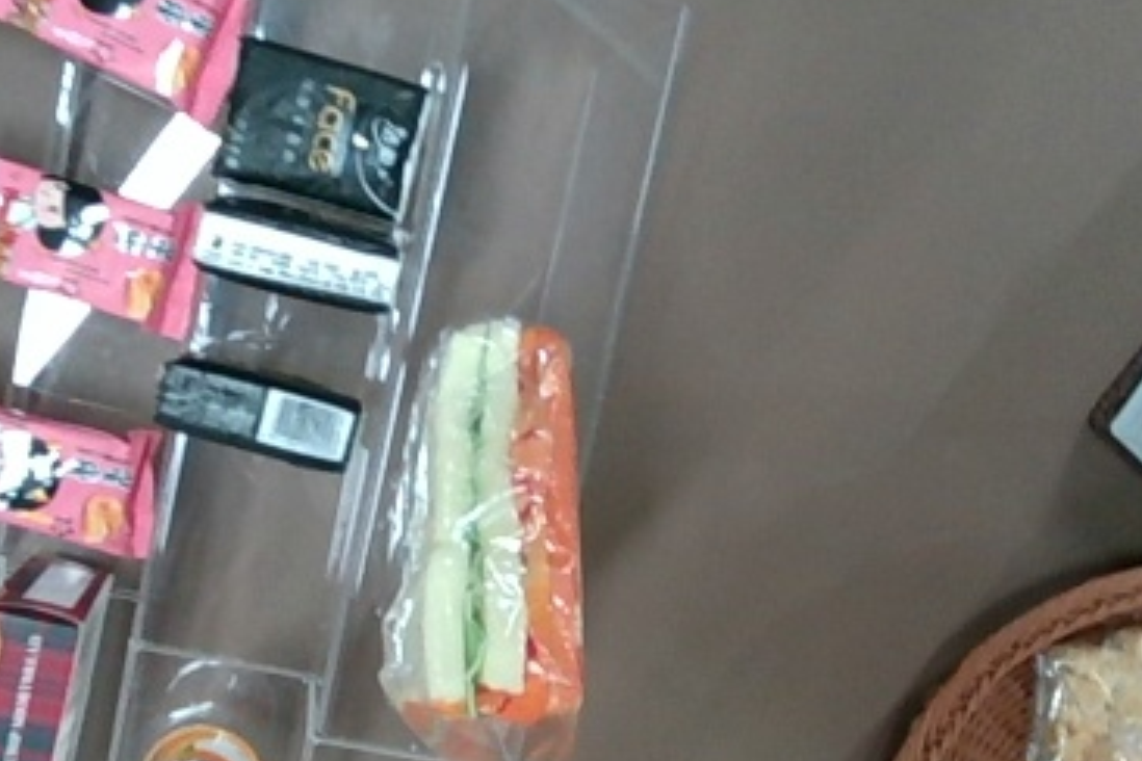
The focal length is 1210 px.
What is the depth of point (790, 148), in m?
0.573
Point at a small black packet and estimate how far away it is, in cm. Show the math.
Position in the image: (319, 129)
Opposite edges: (227, 105), (409, 152)
Apparent size = √((409 - 227)² + (152 - 105)²) = 188 px
Actual size ≈ 6.8 cm
Depth = focal length × actual size / apparent size = 1210 × 6.8 / 188 = 43.8 cm
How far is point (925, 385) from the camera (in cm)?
59.5
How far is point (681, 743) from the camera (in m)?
0.619
